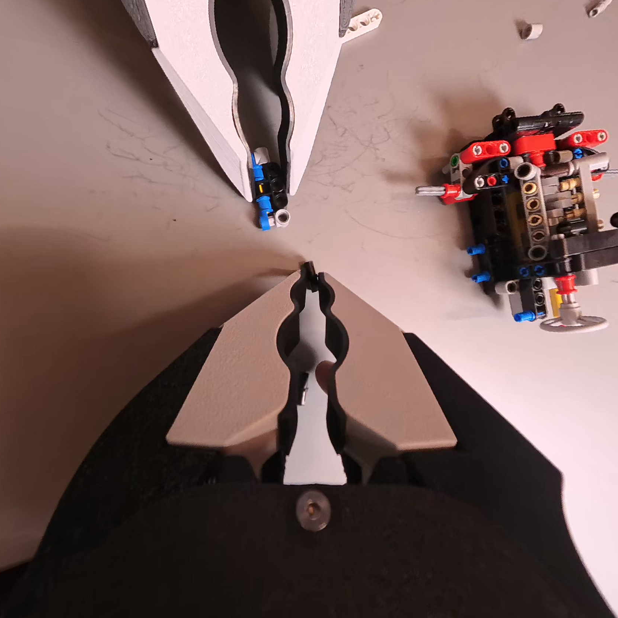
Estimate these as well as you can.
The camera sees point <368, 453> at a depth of 0.071 m.
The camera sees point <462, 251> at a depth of 0.173 m.
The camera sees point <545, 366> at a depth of 0.181 m.
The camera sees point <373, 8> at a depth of 0.164 m.
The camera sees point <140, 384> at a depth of 0.144 m.
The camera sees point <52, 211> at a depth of 0.138 m.
